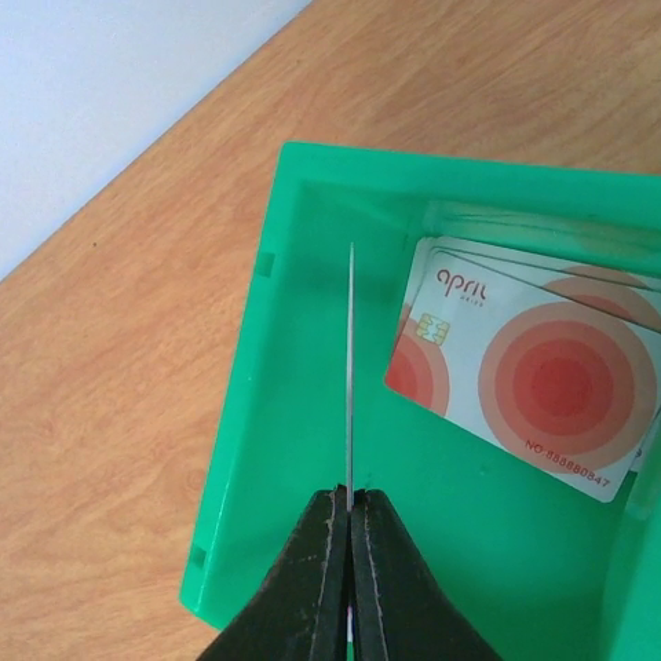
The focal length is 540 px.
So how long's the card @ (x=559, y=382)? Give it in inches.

About 3.3 inches, I think.

